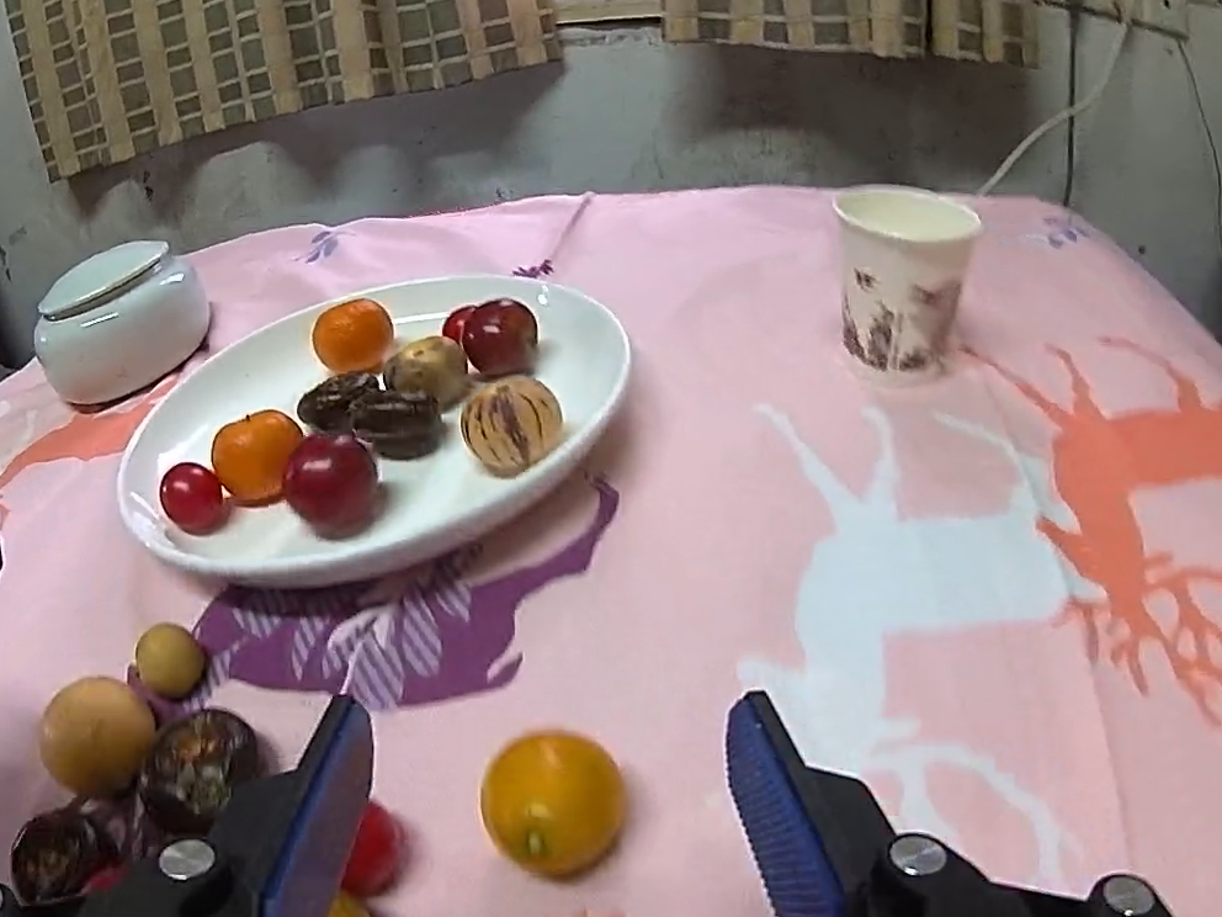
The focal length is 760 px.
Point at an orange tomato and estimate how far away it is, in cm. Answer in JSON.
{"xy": [253, 450], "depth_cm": 31.9}
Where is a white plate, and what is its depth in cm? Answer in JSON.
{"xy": [272, 366], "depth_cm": 42.3}
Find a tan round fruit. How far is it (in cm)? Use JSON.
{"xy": [95, 733], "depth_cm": 21.5}
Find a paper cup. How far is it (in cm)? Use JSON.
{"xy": [909, 244], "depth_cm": 28.4}
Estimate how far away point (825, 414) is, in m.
0.329
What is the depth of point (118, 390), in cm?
46.0
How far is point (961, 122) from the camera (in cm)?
83.2
